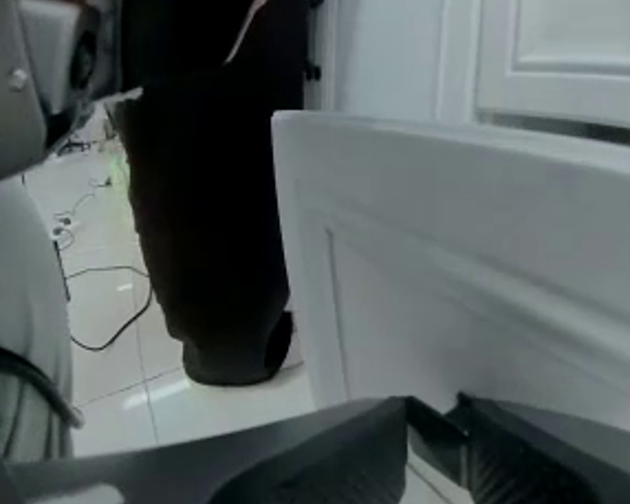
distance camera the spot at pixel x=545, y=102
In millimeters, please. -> 173
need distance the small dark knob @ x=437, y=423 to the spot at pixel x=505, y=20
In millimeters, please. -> 261
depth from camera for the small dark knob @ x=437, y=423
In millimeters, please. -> 98
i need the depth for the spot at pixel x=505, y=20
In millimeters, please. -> 183
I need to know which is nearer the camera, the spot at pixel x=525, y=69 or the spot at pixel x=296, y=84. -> spot at pixel x=525, y=69
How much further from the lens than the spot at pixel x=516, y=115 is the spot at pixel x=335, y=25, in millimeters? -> 183
